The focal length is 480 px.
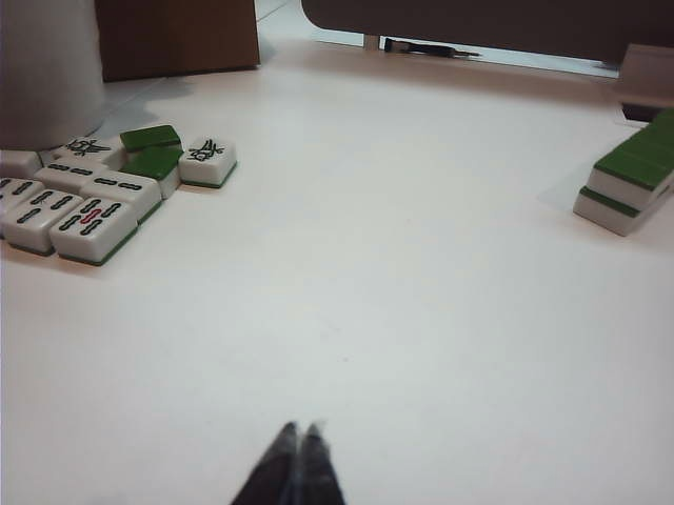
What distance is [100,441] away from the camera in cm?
22.0

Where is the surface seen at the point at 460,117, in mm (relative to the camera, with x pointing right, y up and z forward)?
(124, 148, 517)

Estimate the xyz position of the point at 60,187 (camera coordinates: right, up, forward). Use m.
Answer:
(-0.206, 0.048, 0.347)

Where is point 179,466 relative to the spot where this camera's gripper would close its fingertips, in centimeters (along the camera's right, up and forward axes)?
(-6.4, -5.6, 11.7)

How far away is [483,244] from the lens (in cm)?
34.6

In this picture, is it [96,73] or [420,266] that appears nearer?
[420,266]

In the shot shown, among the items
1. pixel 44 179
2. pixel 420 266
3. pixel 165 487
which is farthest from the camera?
pixel 44 179

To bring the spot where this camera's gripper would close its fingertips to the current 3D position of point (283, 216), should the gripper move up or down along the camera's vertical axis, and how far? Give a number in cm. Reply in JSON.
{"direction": "up", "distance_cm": 6.7}

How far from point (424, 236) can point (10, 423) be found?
26.7 cm

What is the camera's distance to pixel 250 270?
0.31m

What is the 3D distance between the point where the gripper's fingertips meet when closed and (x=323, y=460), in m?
0.13

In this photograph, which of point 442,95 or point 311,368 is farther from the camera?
point 442,95

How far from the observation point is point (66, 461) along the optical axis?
0.21 m

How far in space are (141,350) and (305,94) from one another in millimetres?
382

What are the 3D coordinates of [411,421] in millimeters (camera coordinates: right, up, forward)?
(32, -82, 233)

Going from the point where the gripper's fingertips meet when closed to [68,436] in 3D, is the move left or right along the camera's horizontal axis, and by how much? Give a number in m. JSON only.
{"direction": "left", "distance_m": 0.118}

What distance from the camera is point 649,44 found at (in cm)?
58.4

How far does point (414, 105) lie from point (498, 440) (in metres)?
0.40

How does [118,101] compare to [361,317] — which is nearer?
[361,317]

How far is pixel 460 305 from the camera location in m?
0.30

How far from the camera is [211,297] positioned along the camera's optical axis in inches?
11.55

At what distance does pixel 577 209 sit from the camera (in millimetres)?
380

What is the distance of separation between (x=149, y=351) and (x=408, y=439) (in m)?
0.14

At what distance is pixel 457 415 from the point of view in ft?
0.78

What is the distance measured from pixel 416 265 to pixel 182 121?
0.30 metres

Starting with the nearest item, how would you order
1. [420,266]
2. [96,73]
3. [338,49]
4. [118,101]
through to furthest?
[420,266], [96,73], [118,101], [338,49]

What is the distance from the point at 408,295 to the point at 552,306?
90 mm
